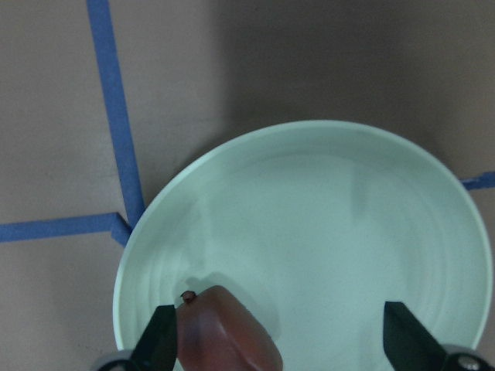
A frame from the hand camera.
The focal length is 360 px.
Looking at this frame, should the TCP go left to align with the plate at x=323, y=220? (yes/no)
no
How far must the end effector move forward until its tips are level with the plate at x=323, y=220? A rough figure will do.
about 4 centimeters
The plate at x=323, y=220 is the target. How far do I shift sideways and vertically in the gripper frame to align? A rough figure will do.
right by 3 centimeters / up by 3 centimeters
